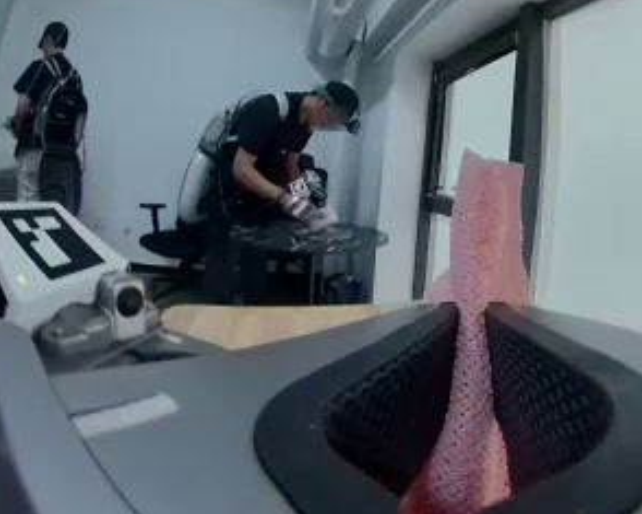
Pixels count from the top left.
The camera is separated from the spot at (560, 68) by 0.805 meters.
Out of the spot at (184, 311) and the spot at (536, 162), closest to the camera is the spot at (184, 311).
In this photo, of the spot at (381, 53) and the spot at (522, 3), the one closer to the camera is the spot at (522, 3).
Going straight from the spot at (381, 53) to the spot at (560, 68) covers 1.555 meters.
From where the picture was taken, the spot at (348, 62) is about 2.294 meters away.
